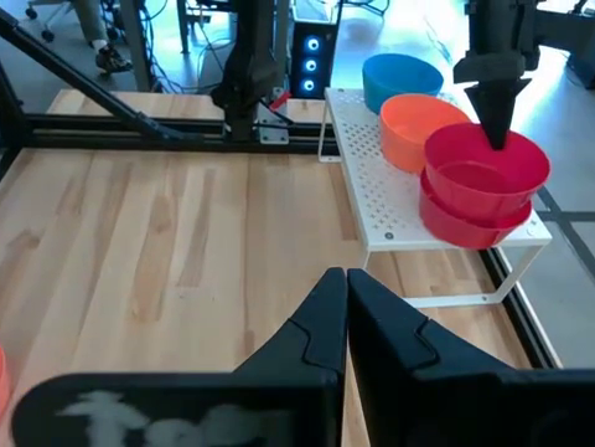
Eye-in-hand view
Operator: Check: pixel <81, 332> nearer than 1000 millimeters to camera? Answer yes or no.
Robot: Yes.
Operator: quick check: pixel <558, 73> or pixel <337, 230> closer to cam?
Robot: Pixel <337, 230>.
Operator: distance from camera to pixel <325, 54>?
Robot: 2223 millimeters.
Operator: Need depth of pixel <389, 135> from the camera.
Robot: 486 millimeters.
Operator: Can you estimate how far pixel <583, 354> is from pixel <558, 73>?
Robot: 2635 millimeters.
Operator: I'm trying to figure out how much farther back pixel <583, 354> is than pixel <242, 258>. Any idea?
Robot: 863 millimeters.
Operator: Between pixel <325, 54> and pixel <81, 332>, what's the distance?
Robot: 2085 millimeters.
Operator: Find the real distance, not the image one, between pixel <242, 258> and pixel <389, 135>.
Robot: 255 millimeters.
